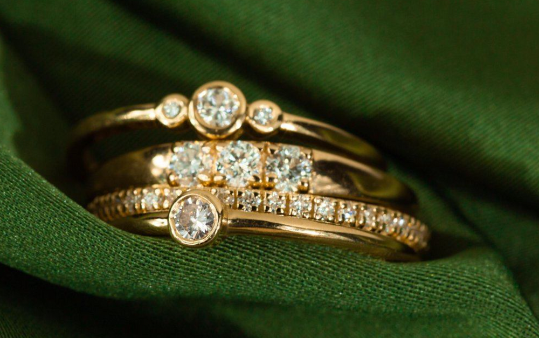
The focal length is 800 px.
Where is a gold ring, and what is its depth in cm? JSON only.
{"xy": [261, 218], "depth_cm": 4.4}
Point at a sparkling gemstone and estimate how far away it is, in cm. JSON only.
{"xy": [289, 167], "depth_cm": 4.7}
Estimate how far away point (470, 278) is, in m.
0.047
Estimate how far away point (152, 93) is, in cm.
5.8
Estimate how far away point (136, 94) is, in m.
0.058
